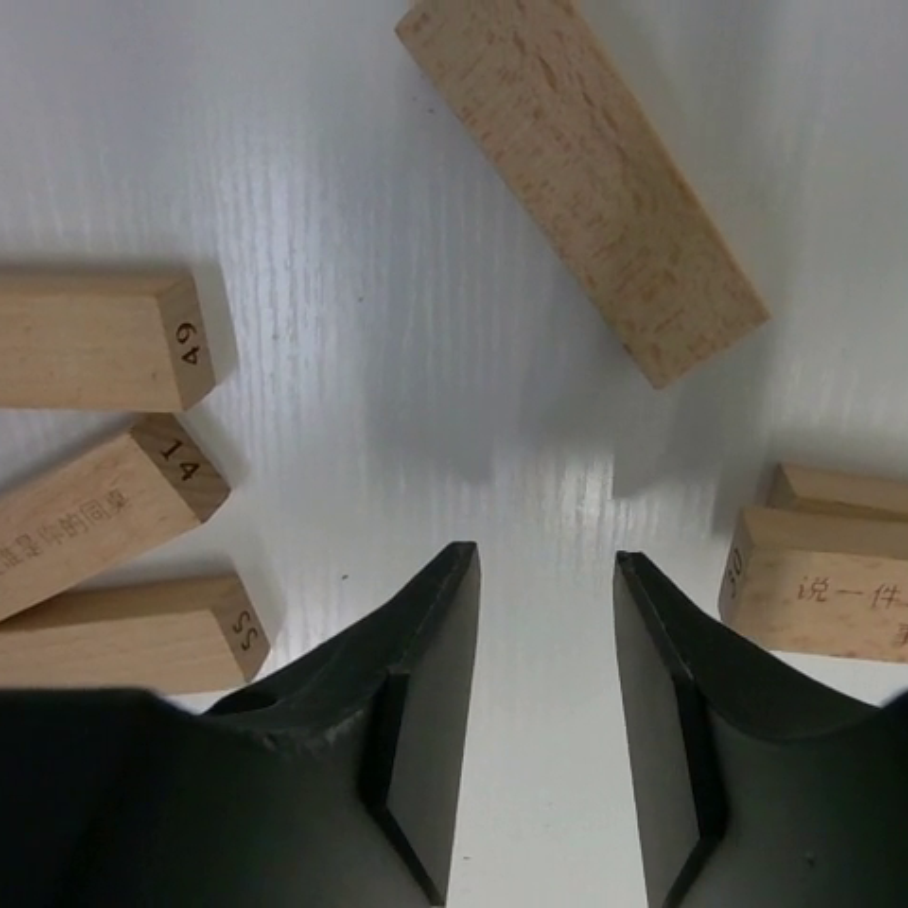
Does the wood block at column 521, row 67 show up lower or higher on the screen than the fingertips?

higher

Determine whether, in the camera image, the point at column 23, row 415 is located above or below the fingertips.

above

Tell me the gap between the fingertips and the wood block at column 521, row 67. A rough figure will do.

9 cm

